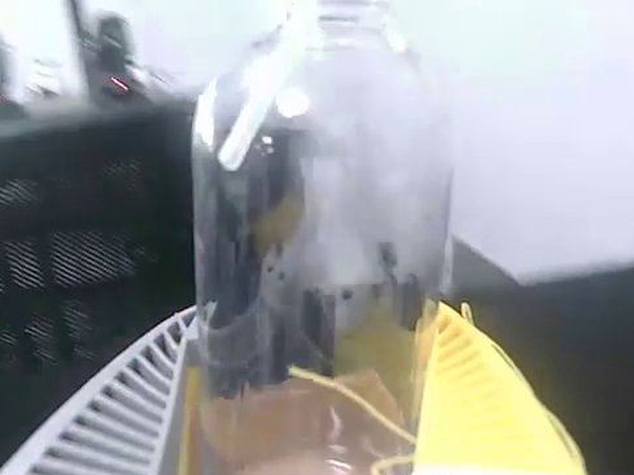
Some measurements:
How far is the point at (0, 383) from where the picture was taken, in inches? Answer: The depth is 18.9 in.
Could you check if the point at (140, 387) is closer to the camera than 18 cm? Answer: Yes
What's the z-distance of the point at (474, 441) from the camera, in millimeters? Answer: Roughly 93 mm.
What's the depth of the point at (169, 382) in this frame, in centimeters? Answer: 10.0 cm from the camera.
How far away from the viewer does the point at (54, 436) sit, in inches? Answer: It's roughly 3.4 in from the lens.
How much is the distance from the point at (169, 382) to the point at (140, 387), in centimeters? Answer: 0.5 cm
